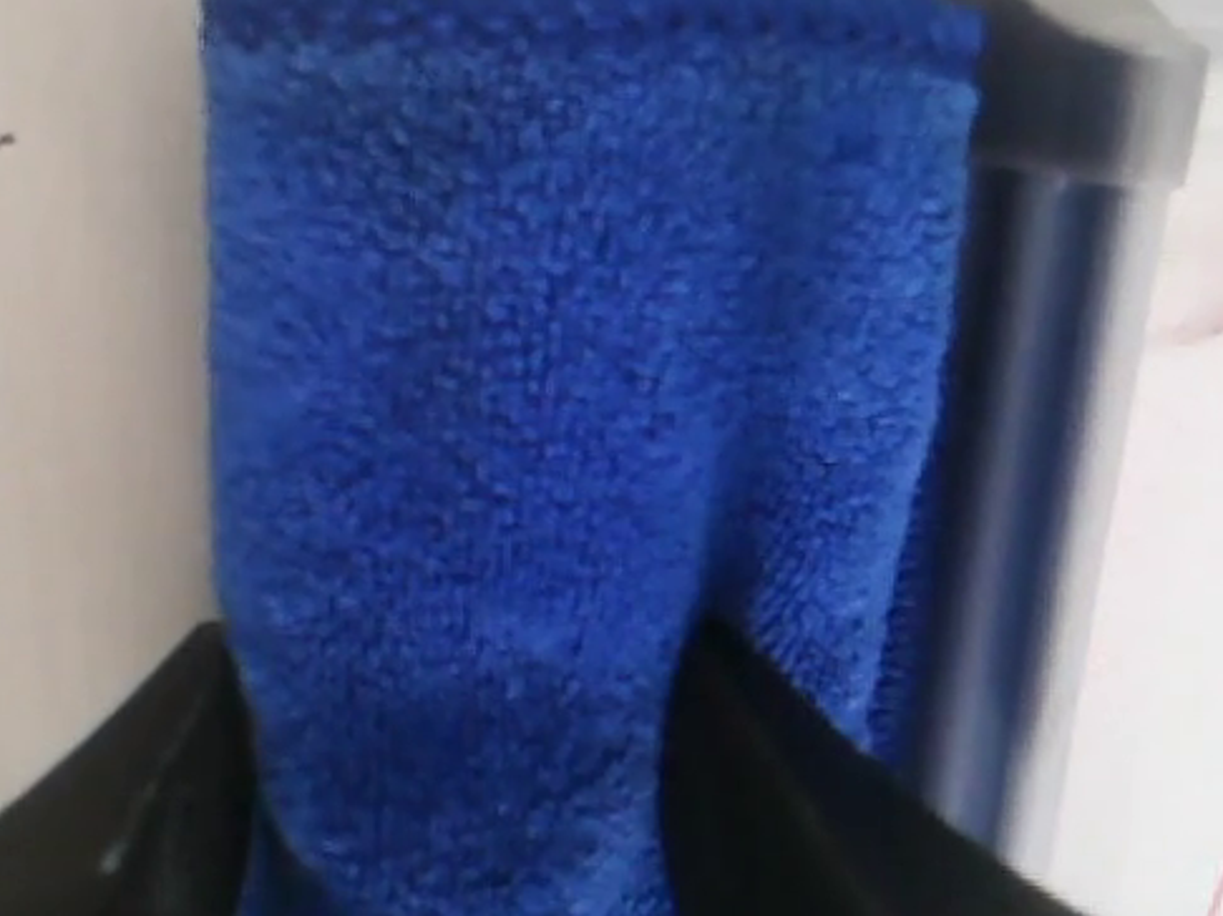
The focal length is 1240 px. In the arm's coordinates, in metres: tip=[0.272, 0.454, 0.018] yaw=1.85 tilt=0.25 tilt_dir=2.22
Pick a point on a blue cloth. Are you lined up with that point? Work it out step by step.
Blue cloth: pixel (582, 245)
Going straight down, the gripper lands at: (469, 711)
Error right in the image ≈ 0.003 m
Error up in the image ≈ 0.048 m
Image right, in the arm's axes = (cos(yaw), sin(yaw)) = (cos(1.85), sin(1.85)) = (-0.276, 0.961)
Image up, in the arm's axes = (-sin(yaw), cos(yaw)) = (-0.961, -0.276)
Move = error right × image right + error up × image up = 0.003 × (-0.276, 0.961) + 0.048 × (-0.961, -0.276) = (-0.047, -0.010) m
New position = tip + move = (0.272, 0.454) + (-0.047, -0.010) = (0.225, 0.444) m
Length of the move = √((-0.047)² + (-0.010)²) = 0.048 m
Lined up (within 0.02 m)? 0.048 ≥ 0.02, so no
